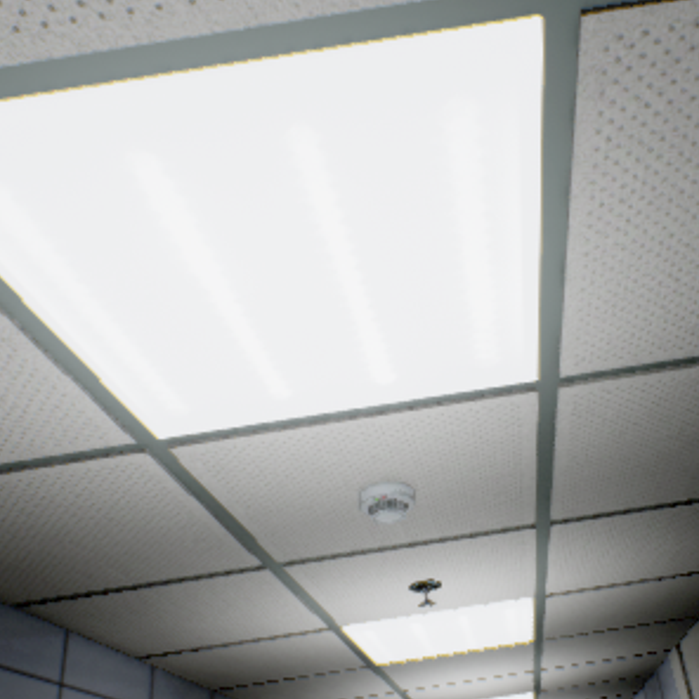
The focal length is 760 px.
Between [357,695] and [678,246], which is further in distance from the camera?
[357,695]

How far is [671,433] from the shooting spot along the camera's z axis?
6.86 ft

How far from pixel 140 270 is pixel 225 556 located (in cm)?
149

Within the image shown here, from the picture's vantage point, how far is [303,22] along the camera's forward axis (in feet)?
3.51

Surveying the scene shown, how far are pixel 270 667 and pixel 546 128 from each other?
12.2 ft

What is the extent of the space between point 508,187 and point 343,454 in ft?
3.31

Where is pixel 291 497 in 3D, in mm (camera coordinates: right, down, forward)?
(-159, 454, 2287)

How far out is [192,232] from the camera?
1365 millimetres

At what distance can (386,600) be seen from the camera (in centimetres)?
328

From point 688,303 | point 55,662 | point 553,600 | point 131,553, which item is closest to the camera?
point 688,303

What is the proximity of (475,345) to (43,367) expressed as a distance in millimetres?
903

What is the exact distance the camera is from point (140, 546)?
2.53 m

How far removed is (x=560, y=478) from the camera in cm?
231

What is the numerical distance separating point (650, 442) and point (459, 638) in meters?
2.32

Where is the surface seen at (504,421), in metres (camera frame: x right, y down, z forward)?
(0.42, 0.20, 1.97)

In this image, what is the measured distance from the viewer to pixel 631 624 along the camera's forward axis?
13.5 feet

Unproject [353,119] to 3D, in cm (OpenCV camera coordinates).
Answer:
(2, -34, 118)

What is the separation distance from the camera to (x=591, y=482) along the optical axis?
92.6 inches

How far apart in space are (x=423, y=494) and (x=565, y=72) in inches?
58.9

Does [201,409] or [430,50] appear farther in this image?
[201,409]

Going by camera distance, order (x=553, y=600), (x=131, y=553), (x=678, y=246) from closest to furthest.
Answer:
(x=678, y=246) → (x=131, y=553) → (x=553, y=600)

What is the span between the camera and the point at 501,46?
3.54ft

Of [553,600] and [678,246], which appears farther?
[553,600]
